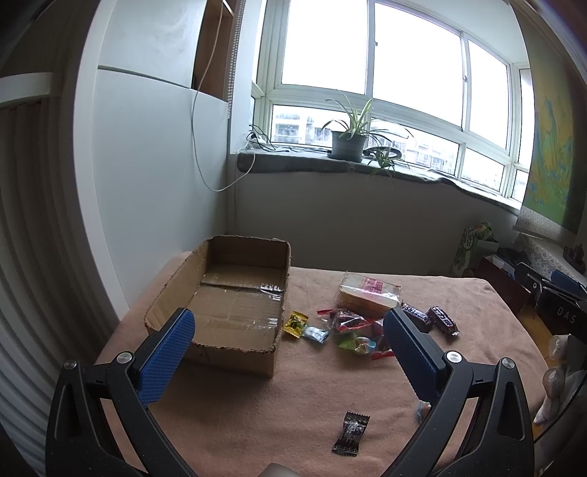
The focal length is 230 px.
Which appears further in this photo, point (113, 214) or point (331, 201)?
point (331, 201)

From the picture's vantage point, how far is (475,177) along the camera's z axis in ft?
4.725

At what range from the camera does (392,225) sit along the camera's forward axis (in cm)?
87.7

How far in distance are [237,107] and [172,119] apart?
480 mm

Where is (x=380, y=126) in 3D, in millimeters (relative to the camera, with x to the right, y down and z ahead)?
(657, -847, 1380)

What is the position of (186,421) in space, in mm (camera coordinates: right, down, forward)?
(-113, 195, 170)

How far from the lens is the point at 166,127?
372 mm

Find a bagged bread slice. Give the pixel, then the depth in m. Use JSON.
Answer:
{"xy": [368, 294], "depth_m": 0.350}

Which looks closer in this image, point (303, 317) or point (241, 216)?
point (303, 317)

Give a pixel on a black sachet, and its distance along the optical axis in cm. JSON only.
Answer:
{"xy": [351, 433], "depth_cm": 17.0}

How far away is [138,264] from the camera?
0.349 meters

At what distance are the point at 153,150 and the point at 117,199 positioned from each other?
13.1cm

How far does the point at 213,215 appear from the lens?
747 mm

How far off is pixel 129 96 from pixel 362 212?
836 millimetres

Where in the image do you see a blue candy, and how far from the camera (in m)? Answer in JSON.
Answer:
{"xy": [315, 334], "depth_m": 0.309}

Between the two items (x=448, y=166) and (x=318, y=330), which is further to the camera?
(x=448, y=166)

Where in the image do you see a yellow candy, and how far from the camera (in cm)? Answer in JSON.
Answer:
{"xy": [296, 323], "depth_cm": 32.6}

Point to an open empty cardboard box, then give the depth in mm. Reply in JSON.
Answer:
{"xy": [235, 303], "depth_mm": 357}

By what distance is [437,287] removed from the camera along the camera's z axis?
0.438m

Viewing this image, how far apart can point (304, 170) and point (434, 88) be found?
4.934ft

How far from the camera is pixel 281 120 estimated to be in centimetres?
143.0

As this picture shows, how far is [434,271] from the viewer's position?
980 mm
